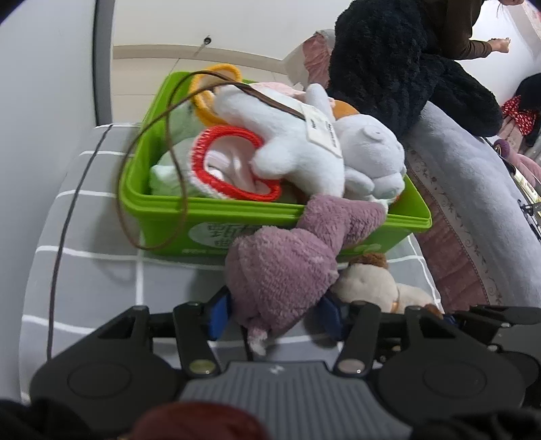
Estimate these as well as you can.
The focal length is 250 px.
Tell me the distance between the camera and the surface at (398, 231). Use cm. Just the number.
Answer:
19.5
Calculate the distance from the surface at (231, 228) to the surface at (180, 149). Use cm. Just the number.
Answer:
6.3
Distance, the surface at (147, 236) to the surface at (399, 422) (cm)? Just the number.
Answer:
16.2
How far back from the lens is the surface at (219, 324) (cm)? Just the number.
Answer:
10.9
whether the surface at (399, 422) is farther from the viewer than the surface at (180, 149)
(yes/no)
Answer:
no
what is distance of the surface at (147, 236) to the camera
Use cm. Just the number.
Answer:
14.9
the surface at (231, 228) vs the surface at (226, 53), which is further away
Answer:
surface at (226, 53)
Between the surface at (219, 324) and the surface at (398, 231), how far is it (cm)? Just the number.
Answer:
16.1
